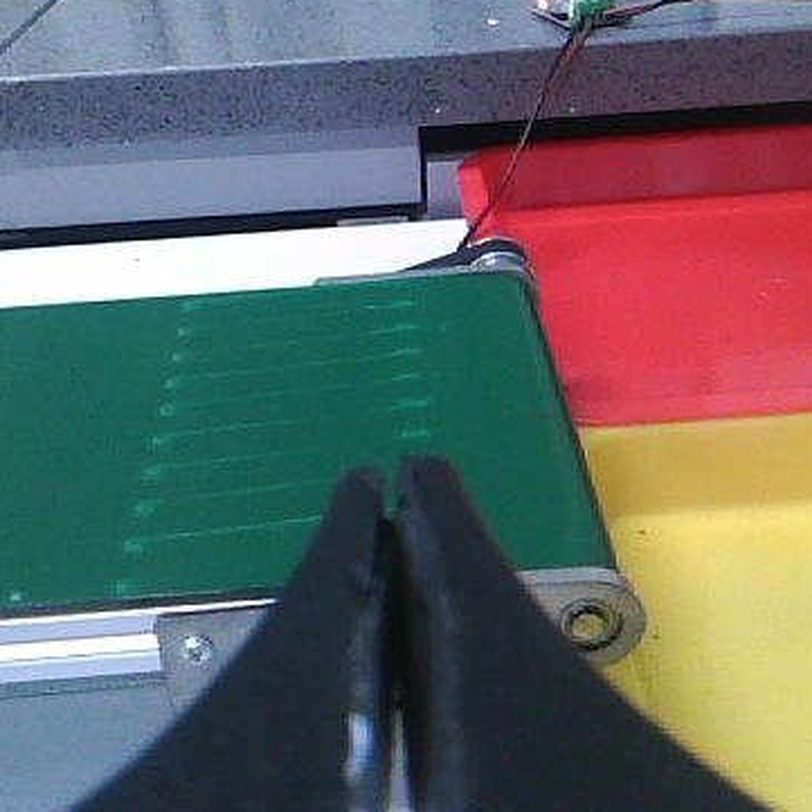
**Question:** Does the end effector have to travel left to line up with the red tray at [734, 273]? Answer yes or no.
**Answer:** No

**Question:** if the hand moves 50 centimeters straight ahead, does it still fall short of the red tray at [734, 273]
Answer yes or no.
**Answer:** No

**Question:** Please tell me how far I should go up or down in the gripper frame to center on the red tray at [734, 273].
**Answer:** Down 12.4 centimeters

